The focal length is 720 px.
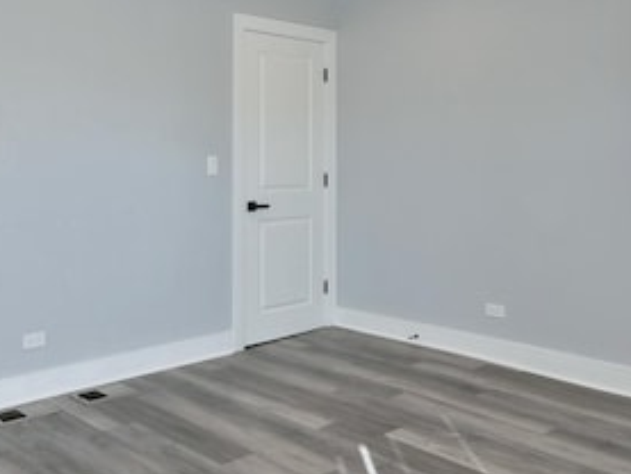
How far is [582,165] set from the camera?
4381 mm

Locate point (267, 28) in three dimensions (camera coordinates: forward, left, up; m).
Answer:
(5.02, 0.35, 1.50)

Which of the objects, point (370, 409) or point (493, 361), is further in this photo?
point (493, 361)

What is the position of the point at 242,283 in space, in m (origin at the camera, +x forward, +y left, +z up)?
(5.05, 0.52, -0.31)

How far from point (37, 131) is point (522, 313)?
3109 mm

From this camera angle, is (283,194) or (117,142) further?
(283,194)

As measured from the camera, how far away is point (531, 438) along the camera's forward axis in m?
3.66

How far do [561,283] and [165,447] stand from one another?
2517mm

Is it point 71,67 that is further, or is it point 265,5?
point 265,5

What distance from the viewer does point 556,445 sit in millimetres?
3586

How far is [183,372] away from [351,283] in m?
1.63

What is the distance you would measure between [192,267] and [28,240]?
1.18 meters

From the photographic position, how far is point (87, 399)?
398 centimetres

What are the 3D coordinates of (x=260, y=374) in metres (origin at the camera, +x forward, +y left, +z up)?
(4.55, 0.35, -0.83)

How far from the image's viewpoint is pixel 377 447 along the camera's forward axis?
3486 mm

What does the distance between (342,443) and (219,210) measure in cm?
191

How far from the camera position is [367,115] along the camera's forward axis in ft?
17.7

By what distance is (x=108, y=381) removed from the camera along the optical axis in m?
4.27

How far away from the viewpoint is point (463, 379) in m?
4.52

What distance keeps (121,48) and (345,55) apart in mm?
1931

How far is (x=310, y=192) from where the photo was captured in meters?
5.51
